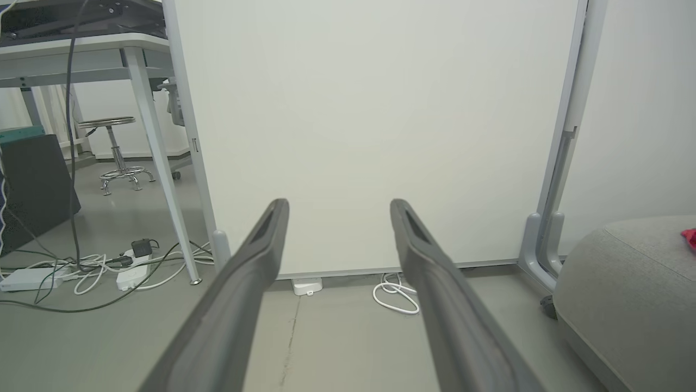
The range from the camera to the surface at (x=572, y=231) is 0.848 metres.
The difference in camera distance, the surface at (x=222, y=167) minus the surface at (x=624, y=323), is 0.269 metres.
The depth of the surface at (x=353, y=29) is 0.617 metres.
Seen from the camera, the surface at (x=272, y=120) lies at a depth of 0.678 metres.
